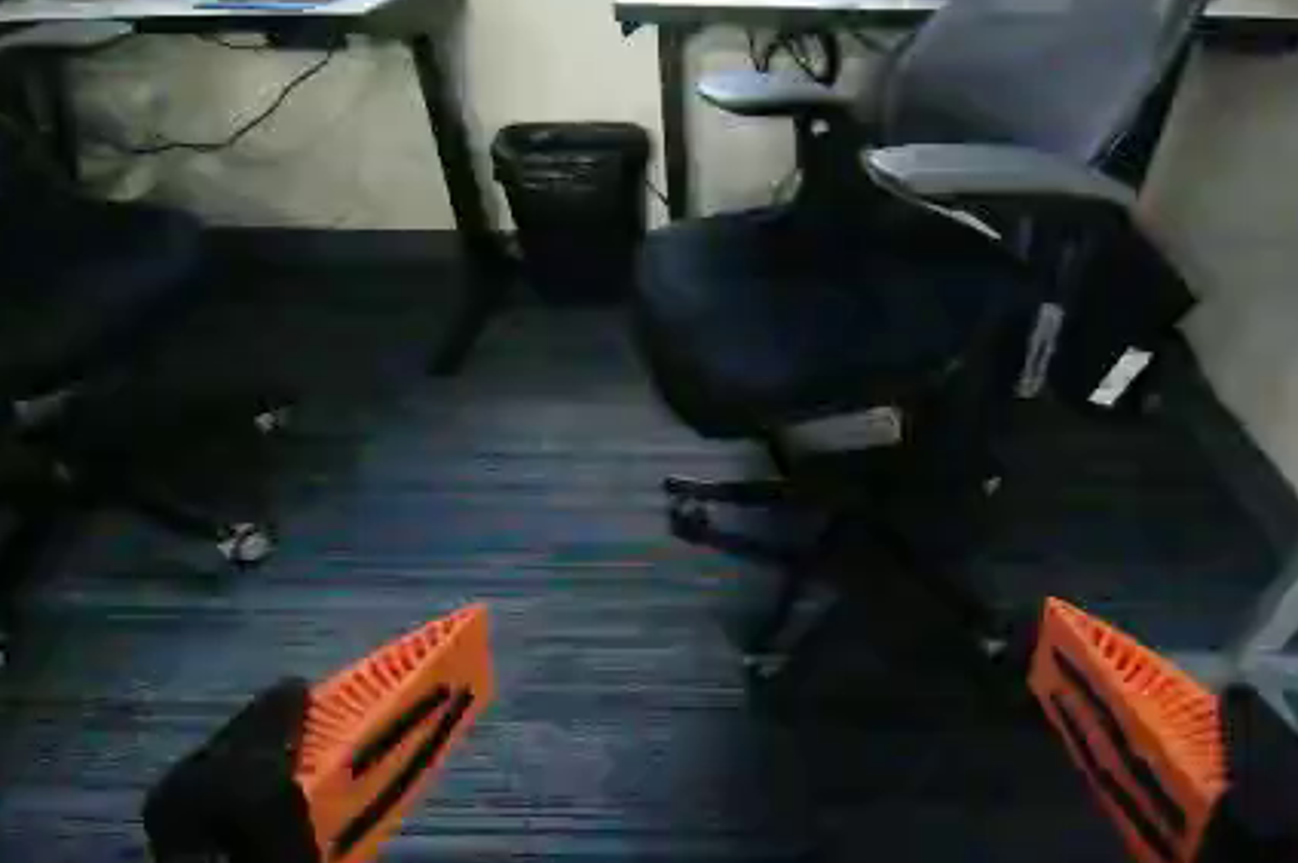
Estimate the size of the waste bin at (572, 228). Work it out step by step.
Actual span: about 43.8 cm
Endpoints: (572, 123), (572, 301)
Span in pixels = 301 - 123 = 178 px
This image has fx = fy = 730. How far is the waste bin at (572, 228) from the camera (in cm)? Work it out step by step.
Depth = focal length * actual span / span in pixels = 730 * 43.8 / 178 = 179.6 cm
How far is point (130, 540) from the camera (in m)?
1.302
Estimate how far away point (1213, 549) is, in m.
1.324
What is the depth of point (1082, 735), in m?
0.157
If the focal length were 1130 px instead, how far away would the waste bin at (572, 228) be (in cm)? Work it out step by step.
Depth = focal length * actual span / span in pixels = 1130 * 43.8 / 178 = 278.1 cm
